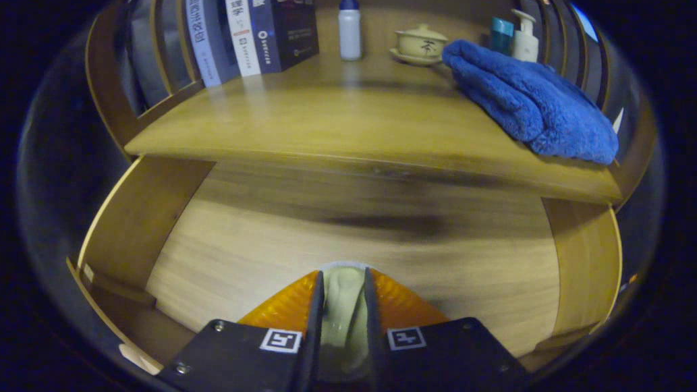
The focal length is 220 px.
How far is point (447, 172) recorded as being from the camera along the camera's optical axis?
110 millimetres

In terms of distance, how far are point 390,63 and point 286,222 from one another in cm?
28.1

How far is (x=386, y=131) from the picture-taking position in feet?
0.44

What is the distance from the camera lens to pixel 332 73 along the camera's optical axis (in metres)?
0.23

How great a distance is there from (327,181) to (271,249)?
0.367 feet

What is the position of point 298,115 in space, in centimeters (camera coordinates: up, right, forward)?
(6.8, -3.7, 15.1)

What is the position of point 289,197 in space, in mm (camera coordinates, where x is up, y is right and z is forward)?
(-2, -68, 248)

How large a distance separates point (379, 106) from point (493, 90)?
0.306 ft

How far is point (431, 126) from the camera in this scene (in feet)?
0.45

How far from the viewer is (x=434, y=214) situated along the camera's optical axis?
8.73 inches

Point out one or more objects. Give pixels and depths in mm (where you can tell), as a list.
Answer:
- lidded tea cup (420, 43): 212 mm
- blue towel (530, 104)

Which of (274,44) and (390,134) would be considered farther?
(274,44)

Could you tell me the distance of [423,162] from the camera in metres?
0.11

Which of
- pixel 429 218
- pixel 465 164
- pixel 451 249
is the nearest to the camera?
pixel 465 164

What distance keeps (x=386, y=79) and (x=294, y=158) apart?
0.16m

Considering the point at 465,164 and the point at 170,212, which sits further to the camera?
the point at 170,212

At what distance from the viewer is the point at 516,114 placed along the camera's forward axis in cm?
10.5

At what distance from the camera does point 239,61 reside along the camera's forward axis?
229 mm
